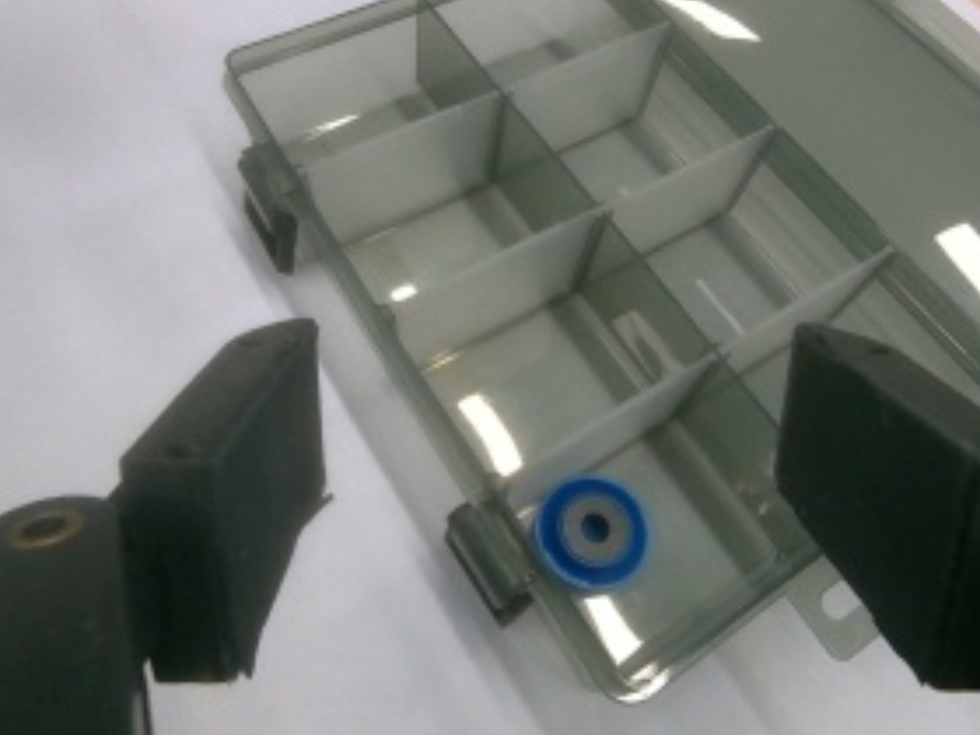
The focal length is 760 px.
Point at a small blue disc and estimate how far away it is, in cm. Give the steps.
Pixel: (589, 523)
Opposite edges: (553, 493), (632, 572)
Apparent span = sqrt((632 - 553)^2 + (572 - 493)^2) = 112 px
True span ≈ 2.8 cm
Depth = focal length * true span / apparent span = 760 * 2.8 / 112 = 19.0 cm
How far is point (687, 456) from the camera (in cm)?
21.4
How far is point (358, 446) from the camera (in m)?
0.209
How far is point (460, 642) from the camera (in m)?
0.187
